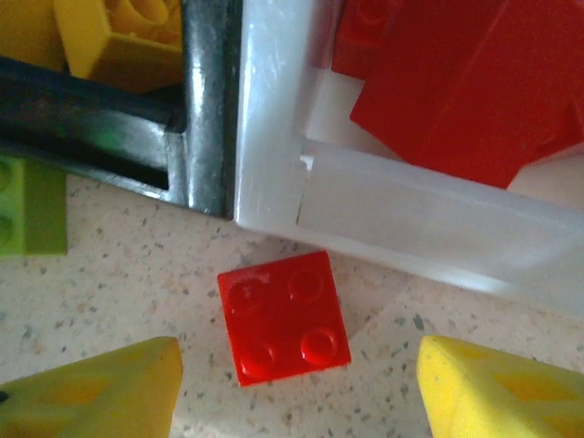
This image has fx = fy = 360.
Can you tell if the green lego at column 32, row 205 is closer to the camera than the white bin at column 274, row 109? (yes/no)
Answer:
No.
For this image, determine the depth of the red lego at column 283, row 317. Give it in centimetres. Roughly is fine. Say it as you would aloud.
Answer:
Nine centimetres.
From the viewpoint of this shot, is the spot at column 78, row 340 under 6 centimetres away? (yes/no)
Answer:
No.
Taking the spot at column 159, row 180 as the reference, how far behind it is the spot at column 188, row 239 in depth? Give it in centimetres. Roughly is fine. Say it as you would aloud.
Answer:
Three centimetres.
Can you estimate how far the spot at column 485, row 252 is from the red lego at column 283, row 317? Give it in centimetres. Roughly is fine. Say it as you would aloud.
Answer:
Five centimetres.
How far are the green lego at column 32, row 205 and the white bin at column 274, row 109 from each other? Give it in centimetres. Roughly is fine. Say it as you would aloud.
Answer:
Nine centimetres.
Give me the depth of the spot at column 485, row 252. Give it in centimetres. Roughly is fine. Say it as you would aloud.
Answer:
Eight centimetres.
